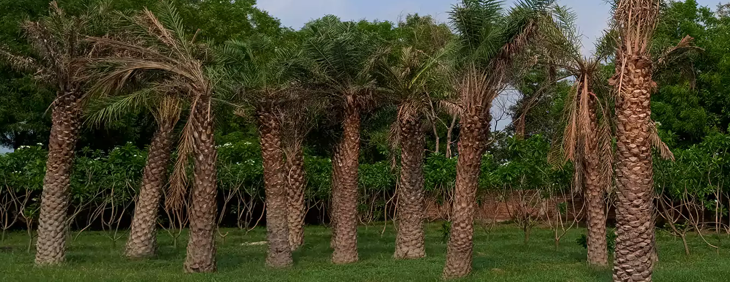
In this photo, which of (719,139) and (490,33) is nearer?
(490,33)

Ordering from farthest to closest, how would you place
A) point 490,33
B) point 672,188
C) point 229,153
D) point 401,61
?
1. point 229,153
2. point 672,188
3. point 401,61
4. point 490,33

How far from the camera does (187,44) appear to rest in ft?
41.5

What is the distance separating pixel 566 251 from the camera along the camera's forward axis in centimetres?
1634

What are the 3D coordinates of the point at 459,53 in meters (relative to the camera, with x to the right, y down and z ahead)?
(1.48, -1.37, 11.77)

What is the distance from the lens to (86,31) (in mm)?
13499

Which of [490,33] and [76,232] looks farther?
[76,232]

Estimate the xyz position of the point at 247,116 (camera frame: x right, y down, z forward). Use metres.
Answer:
(-2.40, -0.49, 15.38)

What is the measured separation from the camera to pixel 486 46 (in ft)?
37.4

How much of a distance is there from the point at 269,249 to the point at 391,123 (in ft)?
17.0

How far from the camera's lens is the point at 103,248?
17705 mm

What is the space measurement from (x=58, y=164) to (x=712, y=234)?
17414mm

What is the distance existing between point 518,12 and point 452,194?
11.8 meters

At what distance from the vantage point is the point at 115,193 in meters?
19.0

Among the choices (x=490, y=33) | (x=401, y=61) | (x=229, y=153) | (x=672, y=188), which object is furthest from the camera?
(x=229, y=153)

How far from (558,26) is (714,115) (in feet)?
45.5

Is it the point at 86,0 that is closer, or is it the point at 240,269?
the point at 240,269

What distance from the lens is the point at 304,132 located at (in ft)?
53.7

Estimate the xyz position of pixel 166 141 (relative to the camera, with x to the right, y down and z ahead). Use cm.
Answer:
(-392, 2, 1486)

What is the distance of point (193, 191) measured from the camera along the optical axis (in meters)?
12.8

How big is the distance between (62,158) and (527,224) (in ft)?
35.5

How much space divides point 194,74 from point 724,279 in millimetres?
8668

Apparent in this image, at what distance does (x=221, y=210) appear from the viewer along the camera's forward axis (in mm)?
25522
